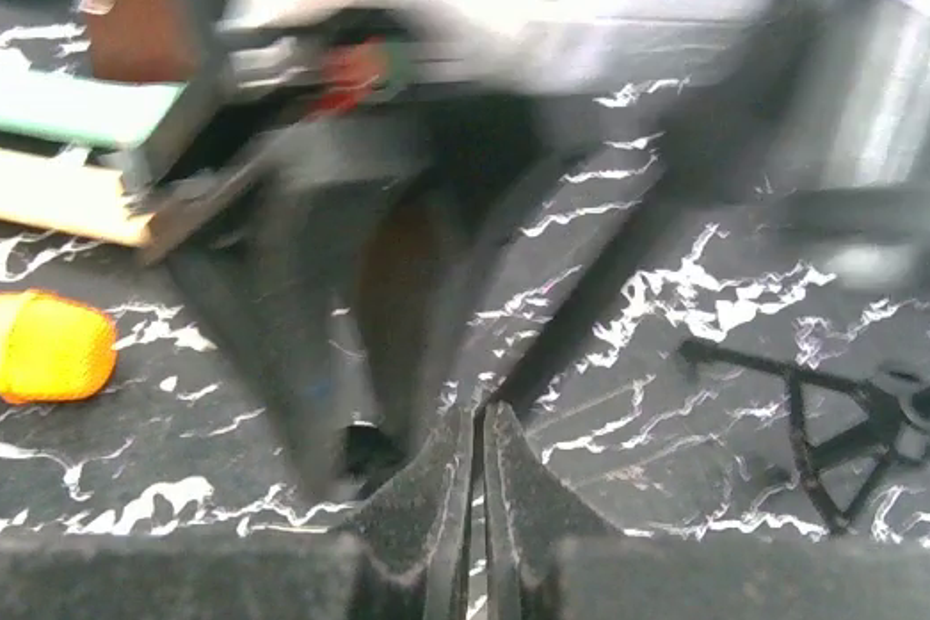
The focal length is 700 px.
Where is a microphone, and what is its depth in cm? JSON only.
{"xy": [20, 347], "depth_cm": 29.3}
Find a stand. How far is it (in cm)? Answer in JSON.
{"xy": [902, 405], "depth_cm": 30.5}
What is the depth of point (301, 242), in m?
0.135
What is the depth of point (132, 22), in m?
0.365
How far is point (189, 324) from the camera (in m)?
0.360
